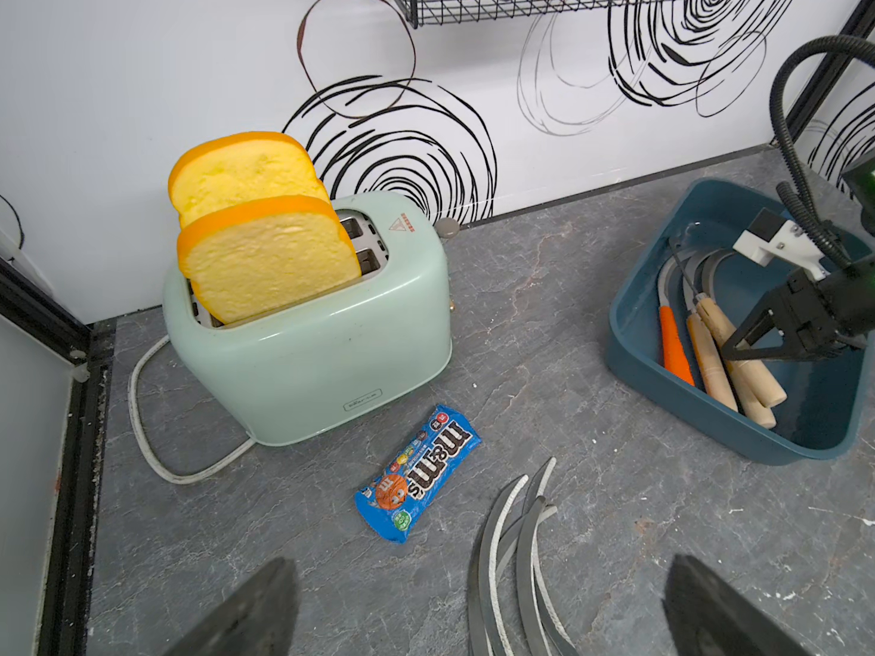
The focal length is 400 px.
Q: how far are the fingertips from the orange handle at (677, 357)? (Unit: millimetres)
~436 mm.

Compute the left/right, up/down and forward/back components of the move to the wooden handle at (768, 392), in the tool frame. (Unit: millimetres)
Right 299 mm, down 141 mm and forward 288 mm.

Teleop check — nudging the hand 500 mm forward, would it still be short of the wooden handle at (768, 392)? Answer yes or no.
No.

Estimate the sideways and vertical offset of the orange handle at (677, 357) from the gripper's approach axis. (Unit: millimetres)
Right 228 mm and down 135 mm.

